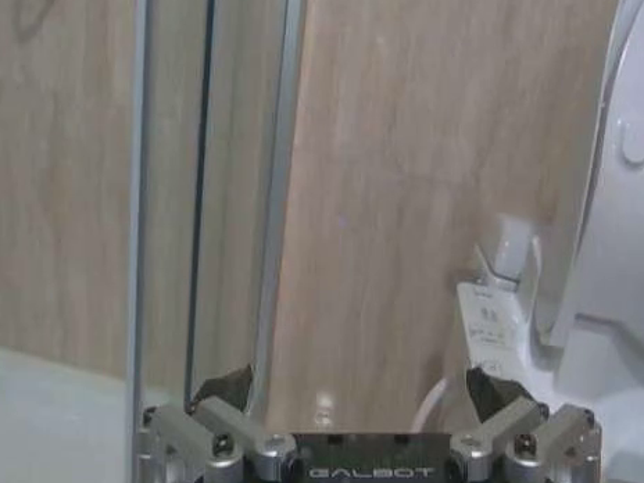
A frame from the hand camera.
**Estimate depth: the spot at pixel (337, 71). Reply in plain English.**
The camera sees the spot at pixel (337, 71) at a depth of 84.2 cm.

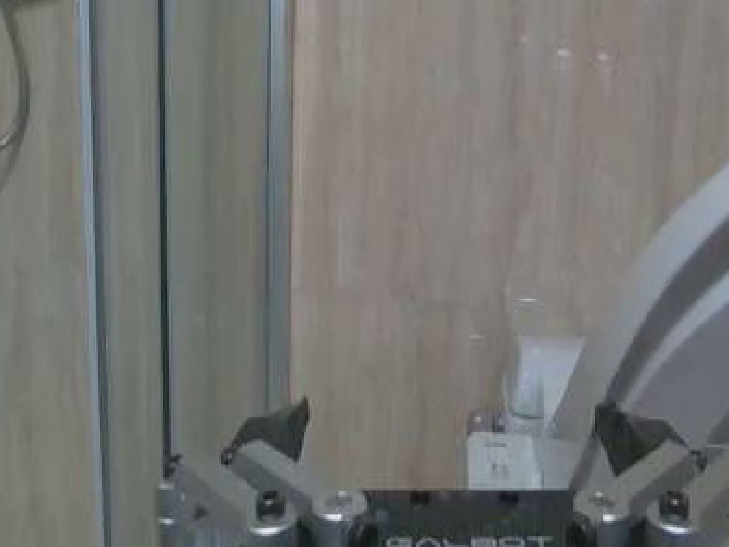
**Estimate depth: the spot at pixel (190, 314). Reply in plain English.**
The camera sees the spot at pixel (190, 314) at a depth of 77.6 cm.

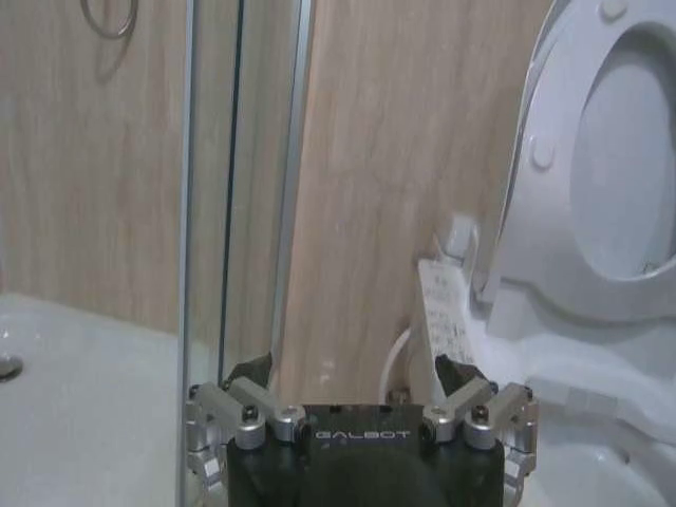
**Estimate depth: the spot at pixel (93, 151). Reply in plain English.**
The camera sees the spot at pixel (93, 151) at a depth of 92.2 cm.

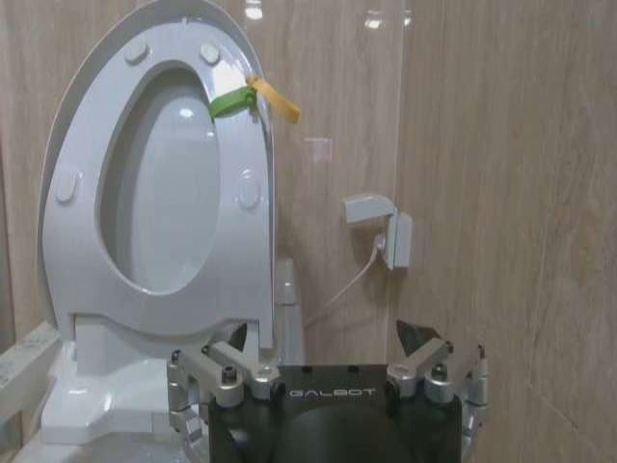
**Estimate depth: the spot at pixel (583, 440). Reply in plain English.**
The camera sees the spot at pixel (583, 440) at a depth of 27.5 cm.

